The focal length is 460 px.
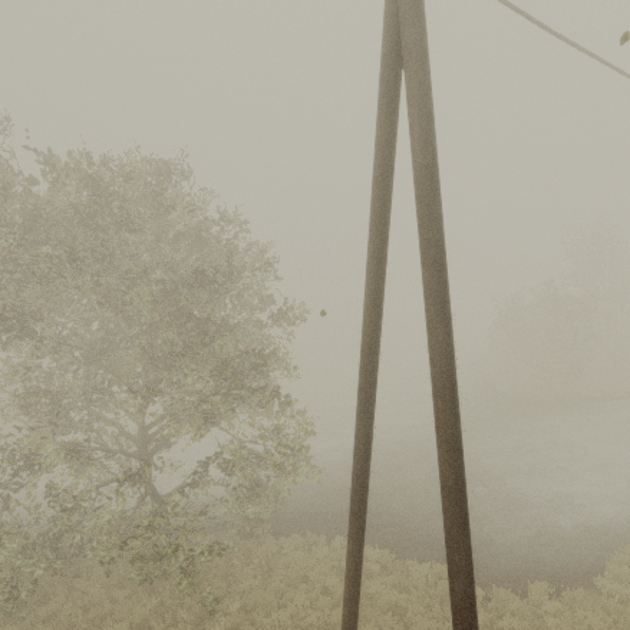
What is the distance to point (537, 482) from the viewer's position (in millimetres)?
16009

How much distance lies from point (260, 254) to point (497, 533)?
11061 millimetres

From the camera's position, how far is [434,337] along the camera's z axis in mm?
4147

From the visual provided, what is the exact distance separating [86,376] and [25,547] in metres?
4.72

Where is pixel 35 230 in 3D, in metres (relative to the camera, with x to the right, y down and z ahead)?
(-6.22, -1.80, 11.18)

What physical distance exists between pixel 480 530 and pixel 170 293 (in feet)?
37.2

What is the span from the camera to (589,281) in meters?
33.1

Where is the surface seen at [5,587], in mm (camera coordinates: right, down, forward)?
(-7960, 7103, 11866)

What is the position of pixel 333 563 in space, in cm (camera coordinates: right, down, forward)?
(54, 697, 1214)

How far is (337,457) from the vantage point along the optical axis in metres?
20.5

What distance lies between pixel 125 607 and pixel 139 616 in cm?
45

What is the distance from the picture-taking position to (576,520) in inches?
525

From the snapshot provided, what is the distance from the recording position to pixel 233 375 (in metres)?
10.1

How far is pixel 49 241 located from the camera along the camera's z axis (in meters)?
10.6

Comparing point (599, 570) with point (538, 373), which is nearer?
point (599, 570)

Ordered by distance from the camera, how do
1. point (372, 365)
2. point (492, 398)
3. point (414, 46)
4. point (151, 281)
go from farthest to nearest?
point (492, 398) > point (151, 281) > point (372, 365) > point (414, 46)

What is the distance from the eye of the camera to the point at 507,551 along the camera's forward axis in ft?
39.8

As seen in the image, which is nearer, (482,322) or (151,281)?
(151,281)

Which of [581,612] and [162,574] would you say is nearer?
[581,612]

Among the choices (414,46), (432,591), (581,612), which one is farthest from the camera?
(432,591)

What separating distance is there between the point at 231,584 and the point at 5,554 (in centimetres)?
540

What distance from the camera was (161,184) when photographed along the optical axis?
11995 millimetres
